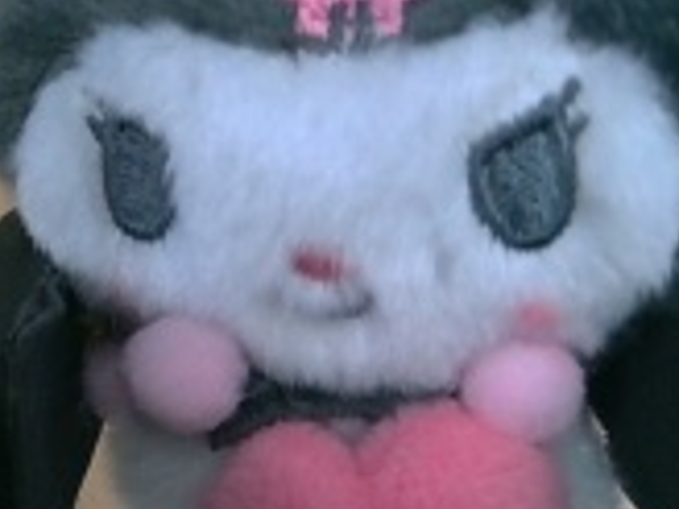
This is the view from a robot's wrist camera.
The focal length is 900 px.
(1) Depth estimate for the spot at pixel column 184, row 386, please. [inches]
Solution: 2.9 in
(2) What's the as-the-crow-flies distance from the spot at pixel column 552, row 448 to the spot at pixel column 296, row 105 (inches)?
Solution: 1.5 in
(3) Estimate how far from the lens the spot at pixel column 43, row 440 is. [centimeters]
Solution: 7.6 cm
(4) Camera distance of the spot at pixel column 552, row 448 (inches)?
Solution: 3.1 in
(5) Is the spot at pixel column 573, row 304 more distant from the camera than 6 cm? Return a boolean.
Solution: True
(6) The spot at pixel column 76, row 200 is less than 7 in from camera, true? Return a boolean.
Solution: True
